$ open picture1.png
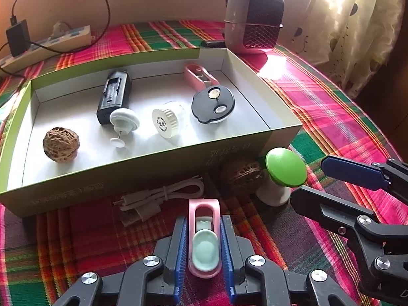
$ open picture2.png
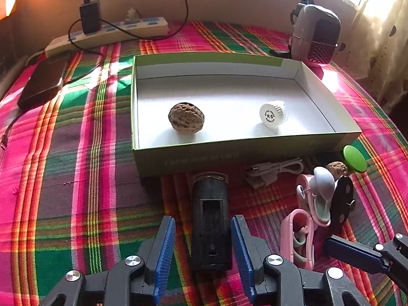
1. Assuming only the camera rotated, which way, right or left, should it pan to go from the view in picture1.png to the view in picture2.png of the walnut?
Left
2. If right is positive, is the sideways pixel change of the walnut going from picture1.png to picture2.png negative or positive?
Positive
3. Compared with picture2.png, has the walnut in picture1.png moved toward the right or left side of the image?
Left
